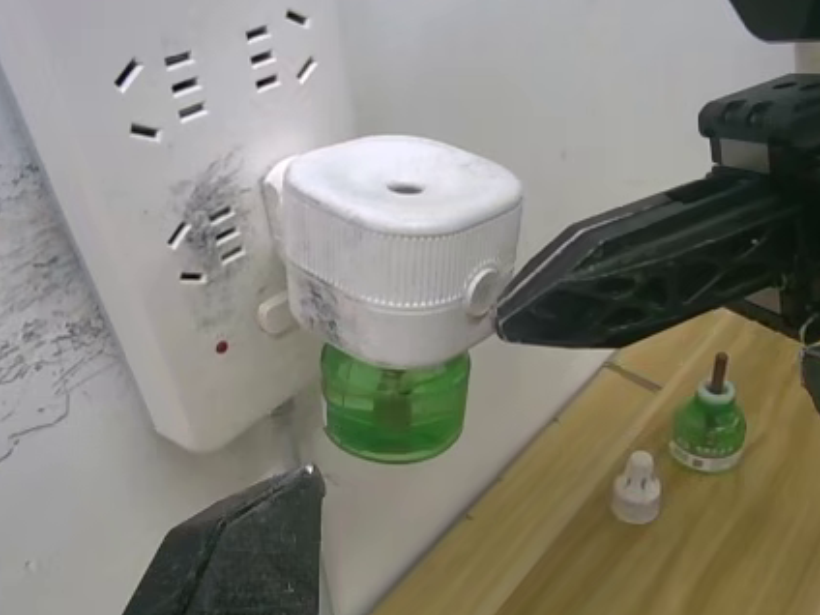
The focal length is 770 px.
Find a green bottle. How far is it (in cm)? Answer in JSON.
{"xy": [710, 426], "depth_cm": 50.4}
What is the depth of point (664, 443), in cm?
51.5
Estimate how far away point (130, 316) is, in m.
0.20
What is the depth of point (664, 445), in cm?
51.4
